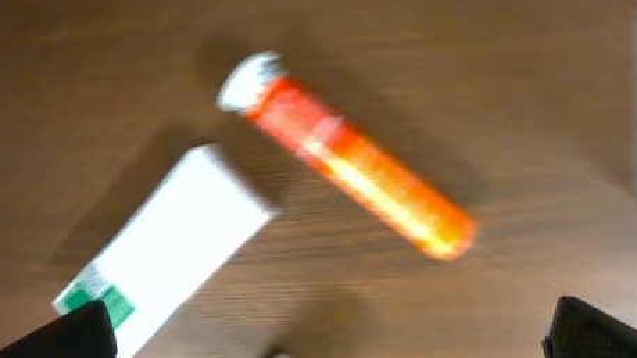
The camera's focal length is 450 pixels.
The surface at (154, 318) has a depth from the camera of 9.7 in.
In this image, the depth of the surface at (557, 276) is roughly 9.5 in.
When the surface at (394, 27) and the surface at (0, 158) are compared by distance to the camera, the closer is the surface at (394, 27).
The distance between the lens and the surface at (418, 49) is 9.6 in.
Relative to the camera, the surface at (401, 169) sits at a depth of 9.0 in.
